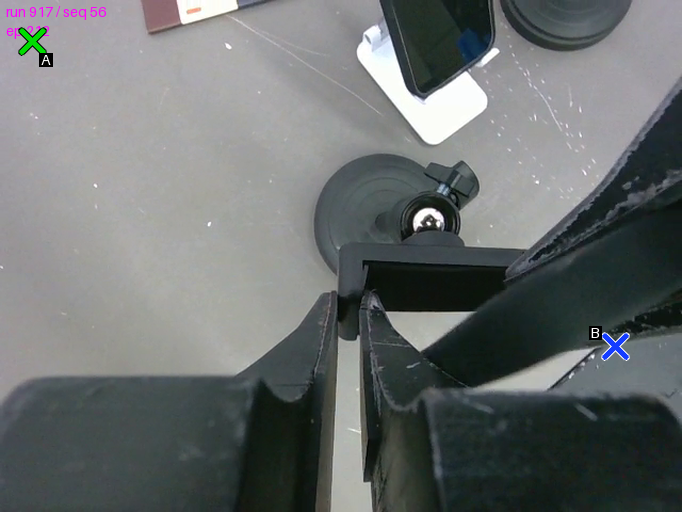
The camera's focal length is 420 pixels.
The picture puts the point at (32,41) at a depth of three hundred seventy-two millimetres.
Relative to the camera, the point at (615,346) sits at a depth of three hundred thirty-six millimetres.
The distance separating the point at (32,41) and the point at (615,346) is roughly five hundred seventy millimetres.
